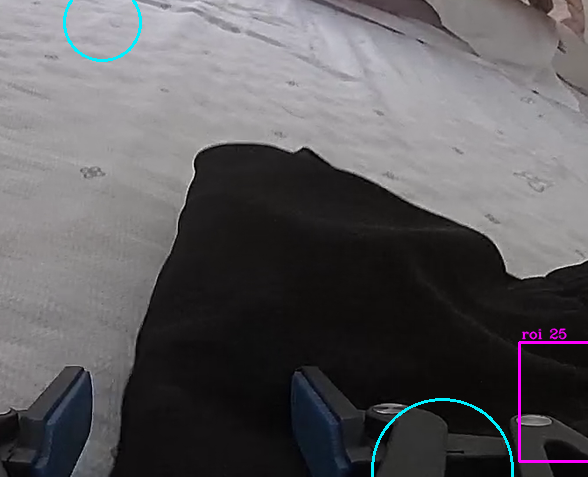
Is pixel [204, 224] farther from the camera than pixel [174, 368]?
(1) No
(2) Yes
(2)
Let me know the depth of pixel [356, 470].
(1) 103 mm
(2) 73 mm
(1)
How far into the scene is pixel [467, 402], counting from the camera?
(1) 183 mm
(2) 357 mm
(1)
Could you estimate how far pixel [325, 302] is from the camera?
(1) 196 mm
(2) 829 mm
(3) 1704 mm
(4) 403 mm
(1)
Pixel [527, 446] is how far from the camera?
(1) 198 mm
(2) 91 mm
(2)
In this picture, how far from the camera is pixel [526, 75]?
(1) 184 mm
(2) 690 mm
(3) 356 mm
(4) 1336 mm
(4)
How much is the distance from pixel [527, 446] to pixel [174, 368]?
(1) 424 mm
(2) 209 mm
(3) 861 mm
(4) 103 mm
(4)
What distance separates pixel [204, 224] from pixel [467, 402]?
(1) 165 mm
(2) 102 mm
(2)
